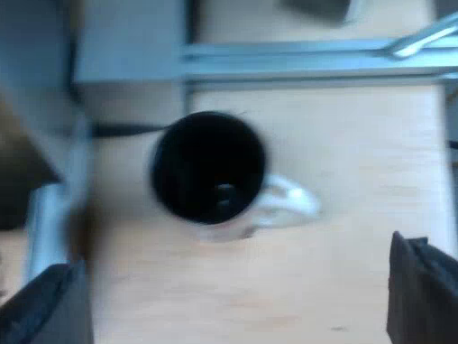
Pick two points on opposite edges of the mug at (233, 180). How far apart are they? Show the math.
True size: about 7.2 cm
Endpoints: (188, 222), (265, 151)
Apparent size = sqrt((265 - 188)^2 + (222 - 151)^2) = 105 px
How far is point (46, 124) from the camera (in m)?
0.392
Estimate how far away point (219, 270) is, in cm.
44.9
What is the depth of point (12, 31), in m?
0.341
